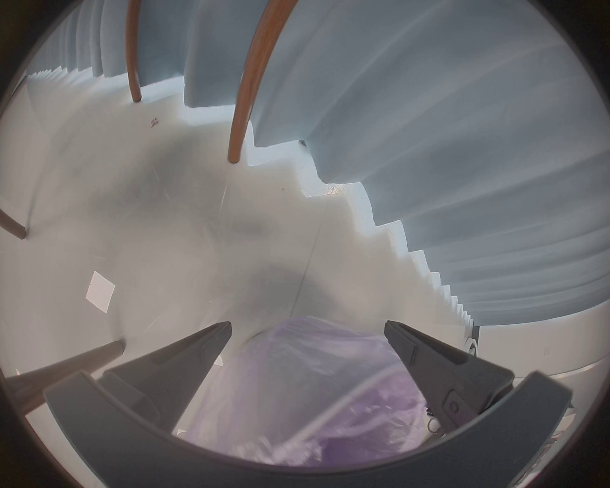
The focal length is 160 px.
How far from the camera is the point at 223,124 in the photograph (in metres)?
0.33

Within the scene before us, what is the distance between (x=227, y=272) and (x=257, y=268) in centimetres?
5.7

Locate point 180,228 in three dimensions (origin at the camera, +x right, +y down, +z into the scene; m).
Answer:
(-0.220, -0.028, 0.250)

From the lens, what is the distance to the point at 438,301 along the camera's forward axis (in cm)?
70.6

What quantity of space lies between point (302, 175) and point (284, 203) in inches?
4.13

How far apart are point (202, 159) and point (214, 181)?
62 mm

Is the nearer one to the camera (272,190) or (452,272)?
(272,190)

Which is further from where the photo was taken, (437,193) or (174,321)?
(437,193)

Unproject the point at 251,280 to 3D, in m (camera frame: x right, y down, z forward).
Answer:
(-0.098, 0.067, 0.298)

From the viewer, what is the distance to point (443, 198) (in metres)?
0.29

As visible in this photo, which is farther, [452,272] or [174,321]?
[452,272]

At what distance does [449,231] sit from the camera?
415mm

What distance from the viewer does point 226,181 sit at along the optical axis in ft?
1.01

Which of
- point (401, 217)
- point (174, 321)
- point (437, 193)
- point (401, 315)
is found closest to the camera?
point (174, 321)

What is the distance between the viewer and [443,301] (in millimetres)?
742

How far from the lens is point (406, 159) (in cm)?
32.7

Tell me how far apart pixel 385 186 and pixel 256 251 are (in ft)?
1.19

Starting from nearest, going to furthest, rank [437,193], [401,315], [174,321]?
[174,321], [437,193], [401,315]

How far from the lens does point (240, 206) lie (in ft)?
1.03

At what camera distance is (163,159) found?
24.7 cm

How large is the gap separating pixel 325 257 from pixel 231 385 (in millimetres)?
331

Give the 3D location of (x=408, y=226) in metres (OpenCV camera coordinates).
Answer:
(0.366, -0.064, 0.522)

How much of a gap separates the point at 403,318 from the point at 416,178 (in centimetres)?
47.2
